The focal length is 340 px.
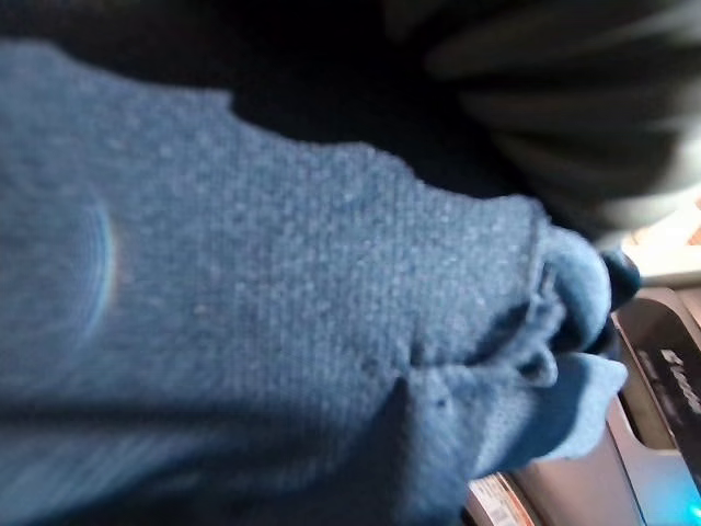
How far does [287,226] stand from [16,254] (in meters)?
0.035

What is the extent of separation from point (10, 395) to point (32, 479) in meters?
0.011

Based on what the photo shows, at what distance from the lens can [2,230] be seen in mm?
44

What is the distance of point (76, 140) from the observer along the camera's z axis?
0.155 ft

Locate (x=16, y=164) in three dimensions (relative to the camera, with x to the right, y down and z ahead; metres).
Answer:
(-0.044, -0.015, 0.044)

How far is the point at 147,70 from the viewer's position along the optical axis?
4.9 cm

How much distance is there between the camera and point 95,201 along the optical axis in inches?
1.93

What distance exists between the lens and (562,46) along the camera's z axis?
4.4cm

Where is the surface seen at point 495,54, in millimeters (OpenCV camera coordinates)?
(19, -32, 48)

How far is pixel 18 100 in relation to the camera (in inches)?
1.70

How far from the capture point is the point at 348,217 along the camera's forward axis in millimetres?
55

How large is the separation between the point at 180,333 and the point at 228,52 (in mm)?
42

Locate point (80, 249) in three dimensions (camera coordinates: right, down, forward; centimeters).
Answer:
(-3.8, -0.5, 4.7)

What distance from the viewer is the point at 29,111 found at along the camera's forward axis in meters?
0.044

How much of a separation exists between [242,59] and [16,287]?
1.71 inches

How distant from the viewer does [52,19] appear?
0.140 feet
